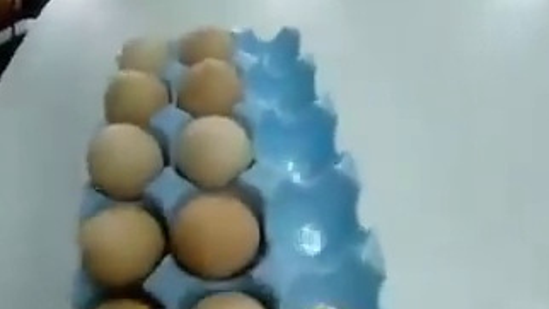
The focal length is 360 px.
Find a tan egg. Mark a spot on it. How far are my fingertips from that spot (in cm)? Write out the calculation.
Where the fingertips would meet: at (266, 292), depth ≈ 12.8 cm
Tan egg: at (123, 152), depth ≈ 17.4 cm
Ahead = object depth - fingertip depth = 17.4 - 12.8 = 4.6 cm
Right of the fingertips ≈ -6.8 cm
Down from the fingertips ≈ -5.2 cm
Distance = √(ahead² + right² + down²) = √(4.6² + (-6.8)² + (-5.2)²) = 9.7 cm
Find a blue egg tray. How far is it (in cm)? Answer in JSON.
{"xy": [317, 263], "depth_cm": 15.4}
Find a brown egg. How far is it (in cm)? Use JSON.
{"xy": [120, 238], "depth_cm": 14.5}
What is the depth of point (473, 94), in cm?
24.9
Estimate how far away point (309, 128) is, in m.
0.205
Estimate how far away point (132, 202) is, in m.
0.174
